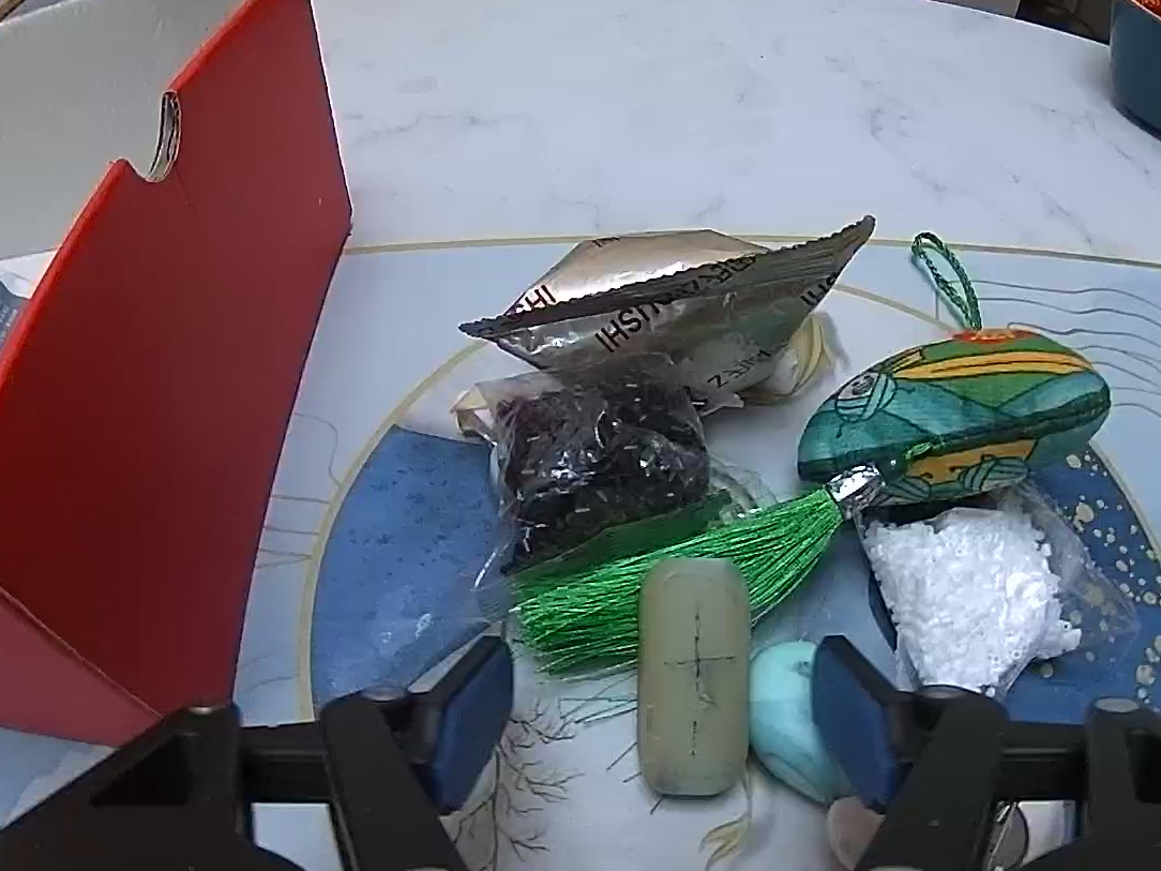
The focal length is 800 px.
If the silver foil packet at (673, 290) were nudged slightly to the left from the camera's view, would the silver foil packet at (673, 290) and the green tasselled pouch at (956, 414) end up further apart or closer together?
further apart
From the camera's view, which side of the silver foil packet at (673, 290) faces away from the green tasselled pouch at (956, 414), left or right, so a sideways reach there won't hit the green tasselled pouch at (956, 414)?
left
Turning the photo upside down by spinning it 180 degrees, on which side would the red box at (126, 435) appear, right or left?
right
